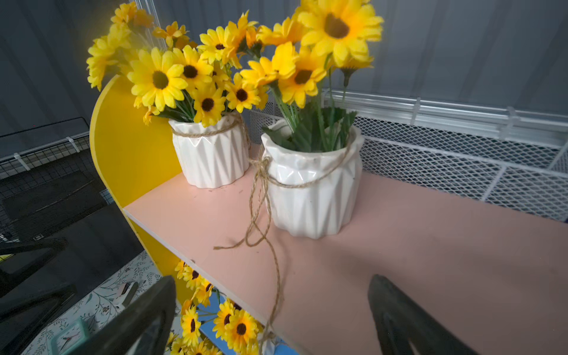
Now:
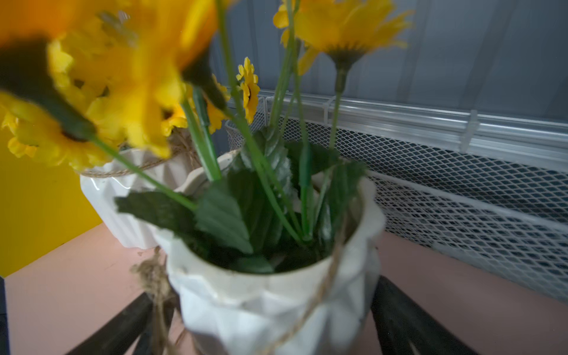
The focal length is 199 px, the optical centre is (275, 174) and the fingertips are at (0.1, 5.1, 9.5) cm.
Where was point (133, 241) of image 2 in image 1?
[207, 182]
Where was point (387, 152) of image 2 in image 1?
[369, 126]
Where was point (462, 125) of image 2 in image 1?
[411, 107]
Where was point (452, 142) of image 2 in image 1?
[405, 118]
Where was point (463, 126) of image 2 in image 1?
[412, 107]
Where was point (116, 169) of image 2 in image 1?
[207, 131]
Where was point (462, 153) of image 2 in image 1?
[411, 125]
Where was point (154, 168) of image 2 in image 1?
[226, 132]
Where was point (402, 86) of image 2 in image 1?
[375, 82]
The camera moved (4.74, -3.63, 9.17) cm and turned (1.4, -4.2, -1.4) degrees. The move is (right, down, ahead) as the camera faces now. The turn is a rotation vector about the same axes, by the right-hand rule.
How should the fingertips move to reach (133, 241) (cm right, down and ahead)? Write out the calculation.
Same point in image 1: (207, 182)
Lens distortion: small
With the camera's turn undone = (207, 182) rotated by (-1.4, 4.2, 1.4) degrees = (223, 185)
Parallax in x = 223 - 133 = 90 px
Pixels from centre = 223 - 275 = -52 px
Depth = (focal length · move right - pixels from centre · move ahead) / parallax = (199 · 4.74 - (-52) · 9.17) / 90 = (943.26 - (-476.84)) / 90 = 1420.1 / 90 = 15.8 cm
Right of the camera ≈ -11.2 cm
Down from the camera ≈ 5.0 cm
From the fingertips = (right, down, depth) - fingertips = (-11.2, 5.0, 15.8) - (0.1, 5.1, 9.5) = (-11.3, -0.1, 6.3) cm
Would closing now pinch that exact spot? no
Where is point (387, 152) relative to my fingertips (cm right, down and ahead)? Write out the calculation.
Same point in image 1: (369, 126)
Lens distortion: small, but non-square pixels can throw off triangulation
Depth ≈ 22.8 cm
Right of the camera ≈ 12.8 cm
Down from the camera ≈ -2.3 cm
From the fingertips = (right, down, depth) - fingertips = (12.8, -2.3, 22.8) - (0.1, 5.1, 9.5) = (12.7, -7.4, 13.3) cm
Would closing now pinch that exact spot? no
